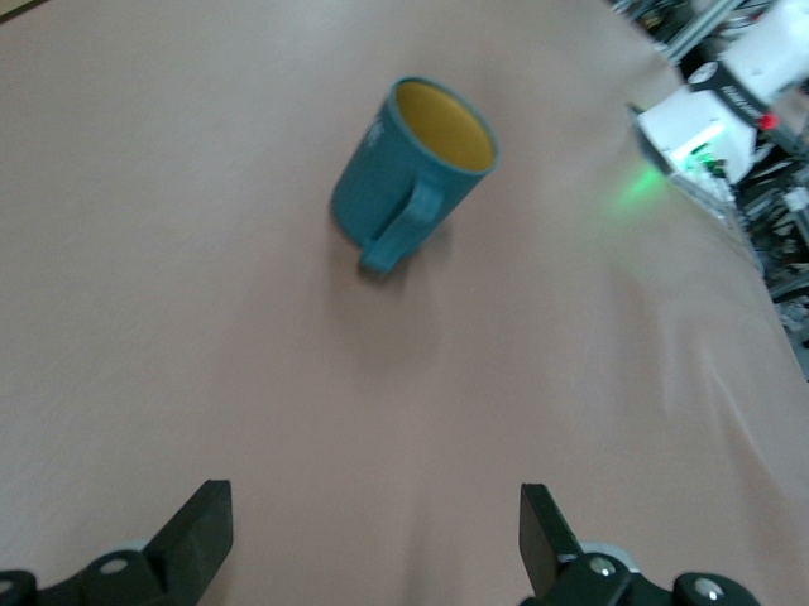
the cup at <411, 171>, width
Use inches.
Approximately 2.8 inches.
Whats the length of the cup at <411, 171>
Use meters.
Approximately 0.120 meters.
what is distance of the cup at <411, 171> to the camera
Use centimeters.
Approximately 28.3 centimeters.
